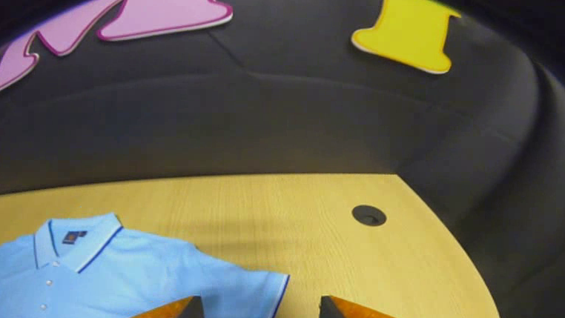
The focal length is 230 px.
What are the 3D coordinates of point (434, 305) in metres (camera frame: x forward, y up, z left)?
(0.168, -0.182, -0.207)

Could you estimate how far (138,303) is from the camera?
5.95 inches

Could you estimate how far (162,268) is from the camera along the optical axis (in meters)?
0.202

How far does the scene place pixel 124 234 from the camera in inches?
9.51

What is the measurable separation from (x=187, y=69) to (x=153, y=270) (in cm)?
29.0

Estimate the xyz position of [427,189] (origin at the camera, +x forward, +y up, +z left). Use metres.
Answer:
(0.453, -0.051, -0.354)

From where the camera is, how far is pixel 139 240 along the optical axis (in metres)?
0.233

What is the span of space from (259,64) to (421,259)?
373 millimetres

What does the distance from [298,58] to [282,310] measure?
1.111ft

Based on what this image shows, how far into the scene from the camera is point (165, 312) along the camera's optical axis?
0.278 feet

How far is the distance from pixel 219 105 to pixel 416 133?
36.3 centimetres

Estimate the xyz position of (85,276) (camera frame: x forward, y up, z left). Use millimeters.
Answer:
(161, -149, 260)

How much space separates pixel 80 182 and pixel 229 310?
452 millimetres

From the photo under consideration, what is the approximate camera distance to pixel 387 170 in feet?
1.528

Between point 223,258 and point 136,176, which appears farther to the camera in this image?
point 136,176

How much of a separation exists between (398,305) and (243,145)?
352 mm

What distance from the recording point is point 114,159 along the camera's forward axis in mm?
331

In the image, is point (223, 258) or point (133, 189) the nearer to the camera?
point (223, 258)

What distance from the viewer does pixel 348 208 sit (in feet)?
1.117

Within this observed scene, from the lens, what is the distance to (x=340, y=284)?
208mm

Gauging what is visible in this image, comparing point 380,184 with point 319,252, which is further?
point 380,184
